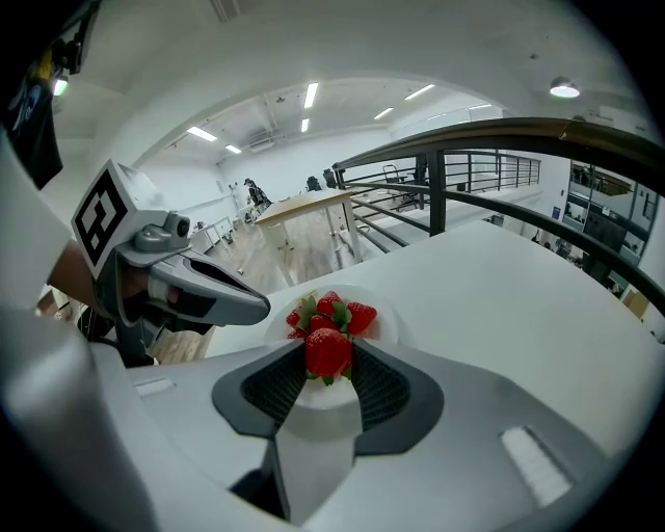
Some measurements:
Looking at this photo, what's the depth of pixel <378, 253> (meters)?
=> Estimated at 1.600 m.
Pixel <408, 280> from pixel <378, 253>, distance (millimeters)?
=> 1447 mm or so.
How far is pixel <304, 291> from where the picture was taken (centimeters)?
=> It's 25.8 cm away.
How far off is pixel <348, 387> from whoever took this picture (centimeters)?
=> I'd say 12.1 cm.
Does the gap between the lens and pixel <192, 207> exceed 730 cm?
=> no
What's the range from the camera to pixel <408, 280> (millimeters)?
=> It's about 213 mm away.
